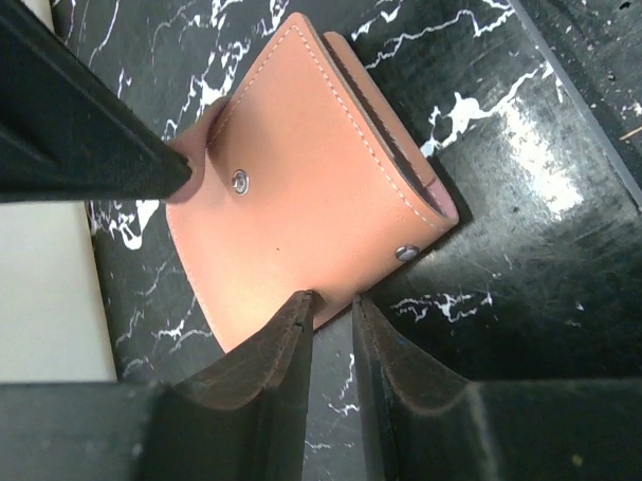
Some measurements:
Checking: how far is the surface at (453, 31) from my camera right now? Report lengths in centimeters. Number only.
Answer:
12.1
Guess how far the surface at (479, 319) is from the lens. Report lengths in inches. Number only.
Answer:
4.9
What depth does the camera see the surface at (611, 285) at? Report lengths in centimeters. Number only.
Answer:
10.3
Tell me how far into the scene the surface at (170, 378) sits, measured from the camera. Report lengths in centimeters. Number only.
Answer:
24.2
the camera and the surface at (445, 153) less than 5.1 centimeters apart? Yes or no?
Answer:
no
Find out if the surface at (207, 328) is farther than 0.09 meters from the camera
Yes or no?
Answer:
yes
